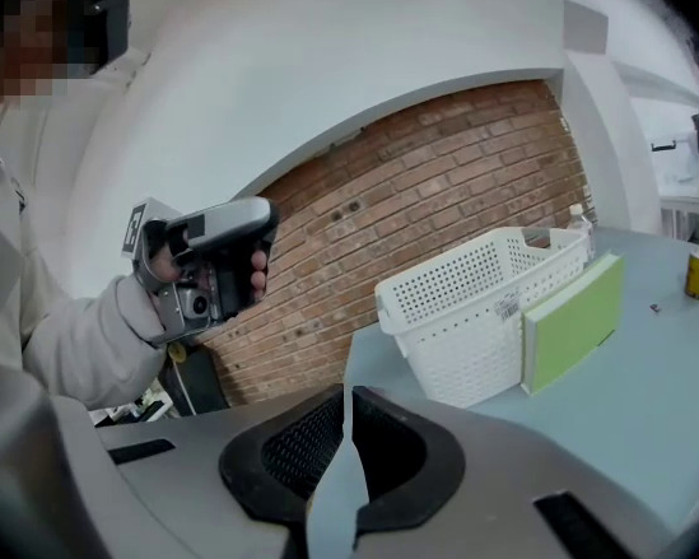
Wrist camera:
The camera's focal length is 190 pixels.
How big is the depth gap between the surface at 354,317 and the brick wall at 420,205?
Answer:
Approx. 14.8 cm.
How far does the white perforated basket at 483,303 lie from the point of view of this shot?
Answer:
Approx. 21.1 cm.
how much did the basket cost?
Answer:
i can't tell the basket's price from this photo.
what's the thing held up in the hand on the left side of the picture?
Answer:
it's a grey and black handheld gripper-like device with a small camera lens on it.
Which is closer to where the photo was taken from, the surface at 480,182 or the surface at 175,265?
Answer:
The surface at 175,265.
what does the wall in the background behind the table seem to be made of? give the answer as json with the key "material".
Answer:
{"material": "brick"}
